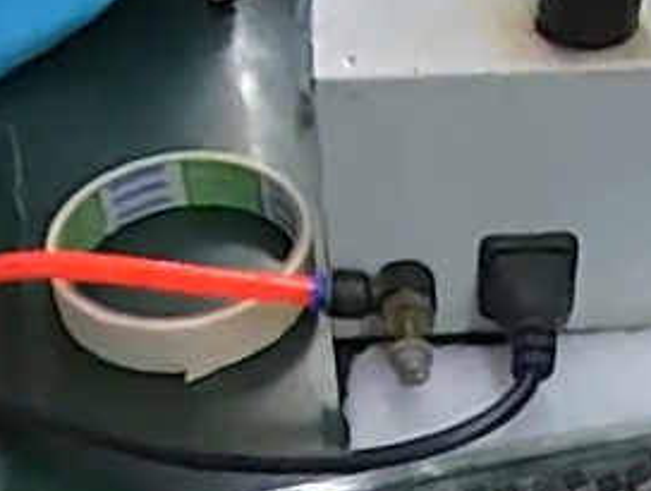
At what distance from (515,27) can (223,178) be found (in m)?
0.141

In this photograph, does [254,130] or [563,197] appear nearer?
[563,197]

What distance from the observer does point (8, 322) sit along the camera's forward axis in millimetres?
460

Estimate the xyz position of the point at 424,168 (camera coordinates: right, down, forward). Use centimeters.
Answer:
(2.8, -2.2, 37.8)

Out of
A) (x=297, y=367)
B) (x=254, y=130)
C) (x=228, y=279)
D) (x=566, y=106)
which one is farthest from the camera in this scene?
(x=254, y=130)

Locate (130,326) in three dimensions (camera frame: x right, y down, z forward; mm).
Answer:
(-60, 25, 421)

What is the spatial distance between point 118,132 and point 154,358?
0.515 feet

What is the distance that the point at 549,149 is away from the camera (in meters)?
0.374

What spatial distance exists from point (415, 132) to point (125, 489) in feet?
0.439

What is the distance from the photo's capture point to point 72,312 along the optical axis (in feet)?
1.412

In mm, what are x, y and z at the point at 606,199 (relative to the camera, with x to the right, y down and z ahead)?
(81, -13, 386)

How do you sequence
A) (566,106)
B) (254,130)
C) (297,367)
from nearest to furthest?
(566,106)
(297,367)
(254,130)

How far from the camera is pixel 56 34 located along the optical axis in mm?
558

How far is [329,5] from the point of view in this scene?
375 millimetres

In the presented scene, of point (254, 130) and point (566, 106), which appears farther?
point (254, 130)

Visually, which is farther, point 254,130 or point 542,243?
point 254,130

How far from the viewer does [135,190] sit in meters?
0.471

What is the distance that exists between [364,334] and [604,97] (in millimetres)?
111

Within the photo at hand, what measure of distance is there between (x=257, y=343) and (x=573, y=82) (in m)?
0.133

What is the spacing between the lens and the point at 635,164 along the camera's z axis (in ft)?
1.236

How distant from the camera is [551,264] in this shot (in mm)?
387

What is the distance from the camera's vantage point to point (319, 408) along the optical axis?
449 millimetres

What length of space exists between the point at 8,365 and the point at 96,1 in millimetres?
168
